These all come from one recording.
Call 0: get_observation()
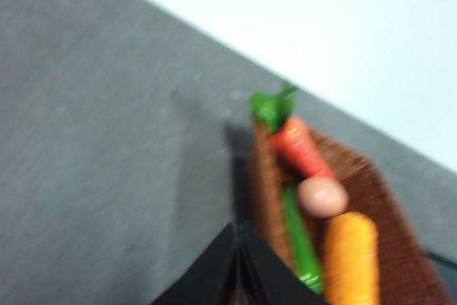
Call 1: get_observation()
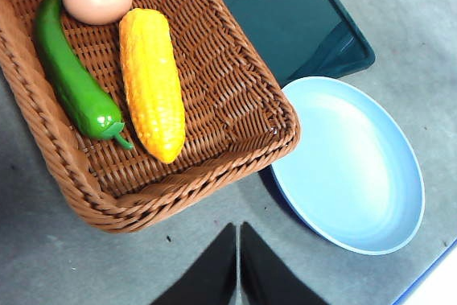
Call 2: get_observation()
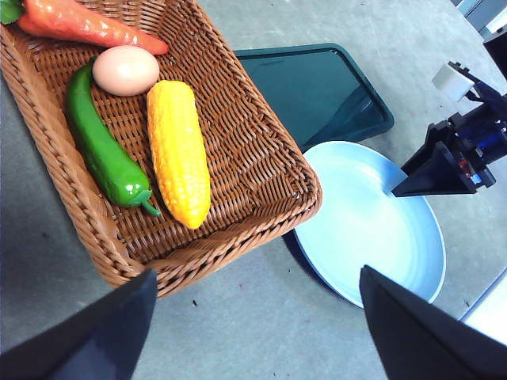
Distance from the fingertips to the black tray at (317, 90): 414 mm.
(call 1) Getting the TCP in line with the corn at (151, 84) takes 69 mm left and 15 mm up.
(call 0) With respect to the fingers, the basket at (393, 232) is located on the right.
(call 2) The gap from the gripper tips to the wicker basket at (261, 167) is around 230 mm.
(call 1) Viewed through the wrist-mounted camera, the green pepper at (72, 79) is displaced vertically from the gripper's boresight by 21 mm up.
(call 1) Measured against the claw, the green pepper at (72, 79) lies left.
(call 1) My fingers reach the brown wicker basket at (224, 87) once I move 15 mm left, 1 mm up and 239 mm forward.
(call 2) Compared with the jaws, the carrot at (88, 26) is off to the left.
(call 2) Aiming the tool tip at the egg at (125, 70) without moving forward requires 119 mm left and 59 mm up.
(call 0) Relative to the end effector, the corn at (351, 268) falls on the right.
